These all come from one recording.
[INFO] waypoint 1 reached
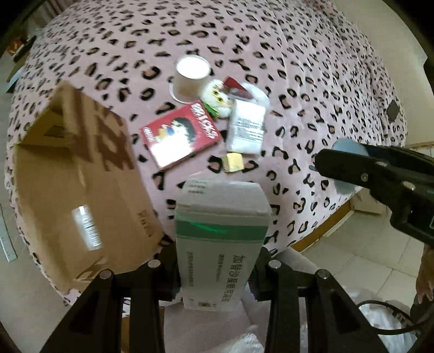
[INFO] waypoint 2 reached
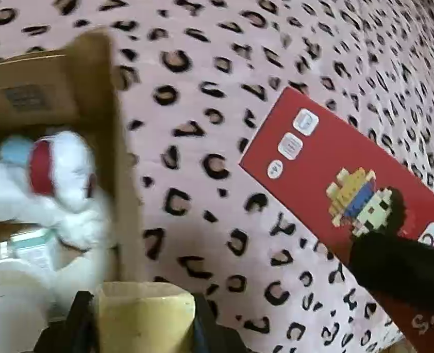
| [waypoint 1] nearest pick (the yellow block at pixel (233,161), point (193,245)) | point (193,245) |
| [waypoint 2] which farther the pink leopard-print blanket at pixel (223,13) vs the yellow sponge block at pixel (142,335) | pink leopard-print blanket |
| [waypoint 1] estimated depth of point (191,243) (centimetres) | 6.7 |
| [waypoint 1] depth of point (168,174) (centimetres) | 28.9 |
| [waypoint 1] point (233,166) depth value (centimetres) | 29.5 |
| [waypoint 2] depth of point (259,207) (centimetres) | 38.3 |
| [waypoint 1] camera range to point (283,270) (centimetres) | 7.2 |
